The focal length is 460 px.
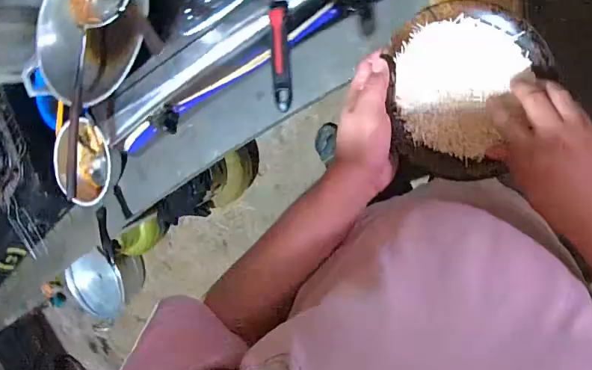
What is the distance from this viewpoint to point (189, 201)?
4.653ft

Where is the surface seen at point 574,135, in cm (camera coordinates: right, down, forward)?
(24.0, -4.6, 34.7)

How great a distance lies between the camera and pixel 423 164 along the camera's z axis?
0.471m

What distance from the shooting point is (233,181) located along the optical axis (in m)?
1.527

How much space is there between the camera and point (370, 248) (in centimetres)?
39.8

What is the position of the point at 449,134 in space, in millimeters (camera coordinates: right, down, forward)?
(155, -52, 447)

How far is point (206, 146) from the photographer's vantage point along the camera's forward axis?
0.946 m

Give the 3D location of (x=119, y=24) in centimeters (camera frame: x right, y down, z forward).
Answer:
(-34.7, -28.7, 77.7)

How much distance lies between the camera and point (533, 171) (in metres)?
0.368

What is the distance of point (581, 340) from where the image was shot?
262 millimetres

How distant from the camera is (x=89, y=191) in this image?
41.74 inches

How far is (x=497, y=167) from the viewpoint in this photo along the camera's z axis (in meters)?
0.441
